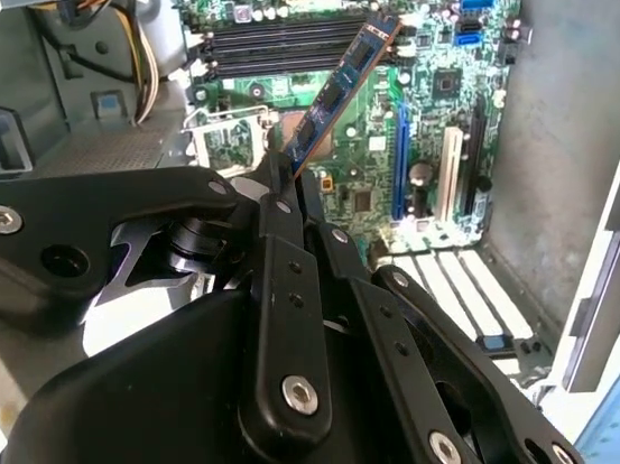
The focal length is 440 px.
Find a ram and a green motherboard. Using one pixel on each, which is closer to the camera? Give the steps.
Ram: at (343, 92), depth ~ 14.6 cm
Green motherboard: at (424, 105), depth ~ 34.9 cm
Comparison: 14.6 < 34.9
Closer: ram
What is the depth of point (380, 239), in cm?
40.8
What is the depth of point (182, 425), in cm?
5.8
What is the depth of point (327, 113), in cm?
15.1
